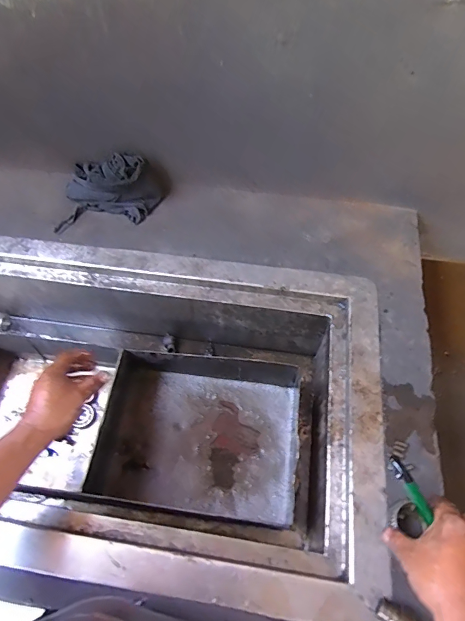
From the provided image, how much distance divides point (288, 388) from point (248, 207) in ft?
1.27

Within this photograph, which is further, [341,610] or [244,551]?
[244,551]

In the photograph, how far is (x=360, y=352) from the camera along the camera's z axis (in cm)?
66.6

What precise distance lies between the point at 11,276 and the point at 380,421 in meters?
0.76

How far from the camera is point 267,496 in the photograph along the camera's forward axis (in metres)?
0.73

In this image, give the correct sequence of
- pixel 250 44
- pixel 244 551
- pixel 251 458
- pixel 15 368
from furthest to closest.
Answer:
pixel 15 368, pixel 251 458, pixel 250 44, pixel 244 551

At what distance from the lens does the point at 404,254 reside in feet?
2.50

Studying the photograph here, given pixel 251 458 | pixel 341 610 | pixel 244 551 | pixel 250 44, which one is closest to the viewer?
pixel 341 610

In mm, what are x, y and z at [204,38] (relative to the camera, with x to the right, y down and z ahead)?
(-43, -418, 608)

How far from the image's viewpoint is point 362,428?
59.8cm

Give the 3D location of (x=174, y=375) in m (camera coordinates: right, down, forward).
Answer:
(-0.121, 0.136, 0.833)

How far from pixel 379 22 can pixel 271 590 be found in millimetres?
769

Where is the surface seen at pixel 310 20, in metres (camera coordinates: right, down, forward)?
(0.110, -0.410, 0.559)

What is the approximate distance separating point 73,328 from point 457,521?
0.85m

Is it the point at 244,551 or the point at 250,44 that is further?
the point at 250,44

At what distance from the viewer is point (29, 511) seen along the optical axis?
61.1 cm

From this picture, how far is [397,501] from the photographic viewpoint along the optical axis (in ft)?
1.79

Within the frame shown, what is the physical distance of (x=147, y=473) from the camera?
0.74 m

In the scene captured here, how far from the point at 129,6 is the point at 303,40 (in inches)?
10.36

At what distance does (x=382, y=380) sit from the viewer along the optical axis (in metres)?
0.63

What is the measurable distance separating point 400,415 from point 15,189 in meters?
0.90

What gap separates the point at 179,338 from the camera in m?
0.90
